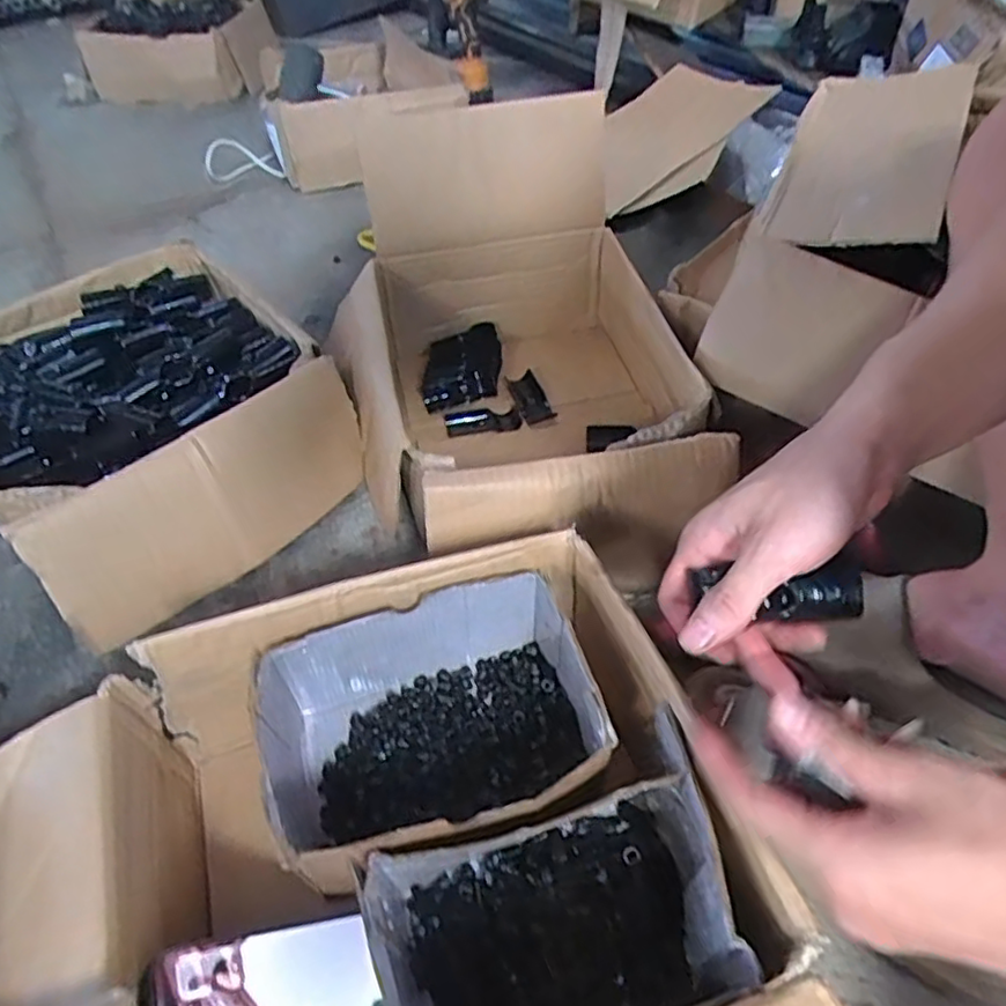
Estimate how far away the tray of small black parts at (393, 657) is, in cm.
48.0
